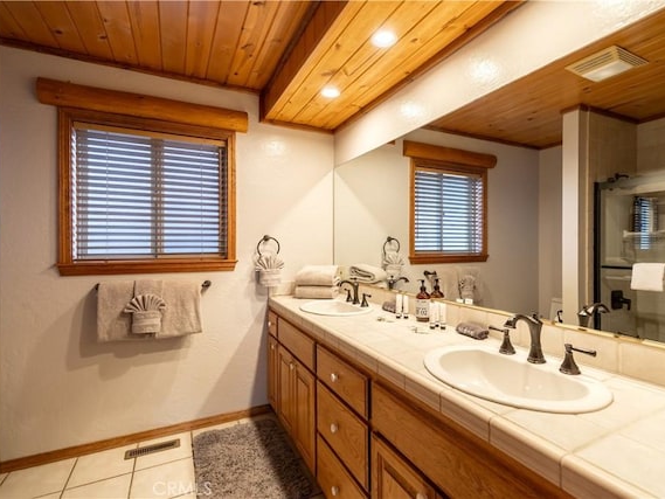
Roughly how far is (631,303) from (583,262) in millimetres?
183

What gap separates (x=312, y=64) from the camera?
5.50ft

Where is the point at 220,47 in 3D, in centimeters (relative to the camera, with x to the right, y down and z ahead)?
(-61, -111, 185)

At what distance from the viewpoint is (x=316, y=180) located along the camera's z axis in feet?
8.61

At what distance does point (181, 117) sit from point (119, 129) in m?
0.36

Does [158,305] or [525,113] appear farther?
[158,305]

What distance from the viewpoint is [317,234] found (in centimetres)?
263

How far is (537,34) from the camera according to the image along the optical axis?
45.1 inches

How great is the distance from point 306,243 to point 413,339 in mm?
1421

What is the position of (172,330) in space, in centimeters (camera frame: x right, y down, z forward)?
(-98, 49, 207)

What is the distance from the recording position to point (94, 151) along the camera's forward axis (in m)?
2.02

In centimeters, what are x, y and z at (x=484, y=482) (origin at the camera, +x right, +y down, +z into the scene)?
(33, 51, 72)

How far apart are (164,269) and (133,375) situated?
68cm

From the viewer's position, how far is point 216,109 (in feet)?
7.36

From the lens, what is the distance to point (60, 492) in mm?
1696

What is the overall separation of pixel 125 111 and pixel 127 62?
0.30 m

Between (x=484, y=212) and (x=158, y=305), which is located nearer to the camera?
(x=484, y=212)

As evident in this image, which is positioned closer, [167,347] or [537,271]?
[537,271]

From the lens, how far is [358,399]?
1216 millimetres

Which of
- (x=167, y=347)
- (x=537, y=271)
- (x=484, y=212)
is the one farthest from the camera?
(x=167, y=347)

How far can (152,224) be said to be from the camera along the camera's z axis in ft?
7.02

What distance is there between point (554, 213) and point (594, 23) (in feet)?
1.93

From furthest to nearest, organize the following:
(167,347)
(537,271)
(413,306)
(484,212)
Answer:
(167,347) → (413,306) → (484,212) → (537,271)
